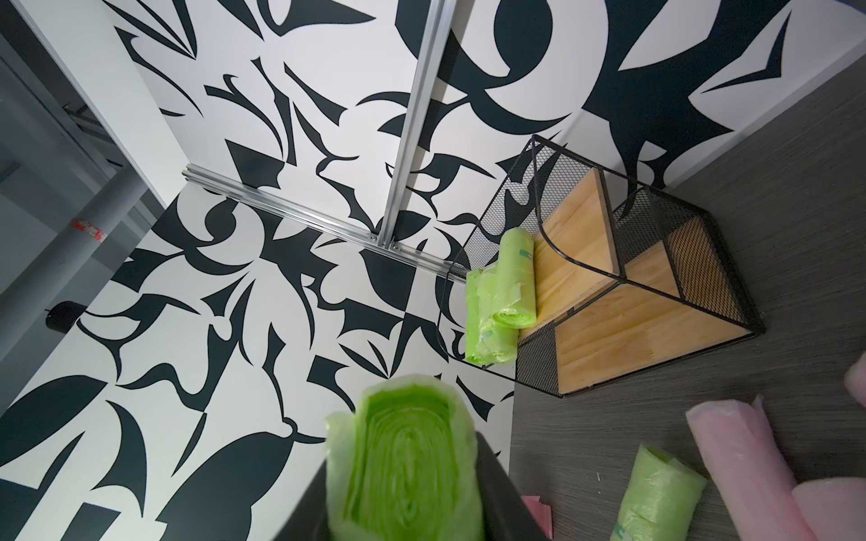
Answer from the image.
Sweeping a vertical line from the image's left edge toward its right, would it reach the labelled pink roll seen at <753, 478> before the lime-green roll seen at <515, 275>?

No

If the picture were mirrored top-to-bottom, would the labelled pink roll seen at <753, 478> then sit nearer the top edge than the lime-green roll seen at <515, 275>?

Yes

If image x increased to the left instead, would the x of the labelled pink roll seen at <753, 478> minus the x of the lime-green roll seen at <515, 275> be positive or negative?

Negative

